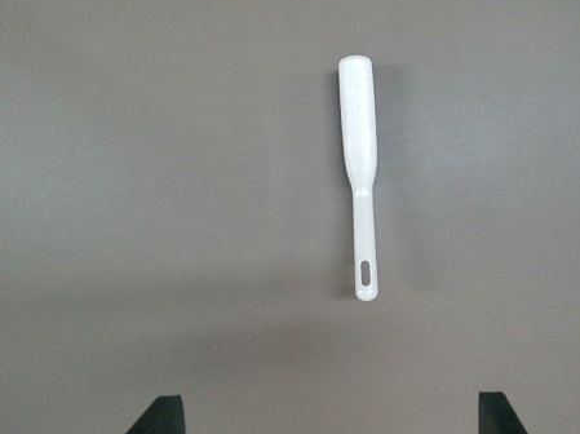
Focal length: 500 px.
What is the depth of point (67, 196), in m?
0.623
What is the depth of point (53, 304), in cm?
63.0
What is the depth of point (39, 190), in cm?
62.2
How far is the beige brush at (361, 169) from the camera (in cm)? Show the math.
True size ≈ 27.3 cm
Endpoints: (354, 55), (370, 300)
Apparent size = √((370 − 354)² + (300 − 55)²) = 246 px
Distance from the camera = focal length × true size ÷ apparent size = 500 × 27.3 ÷ 246 = 55.5 cm
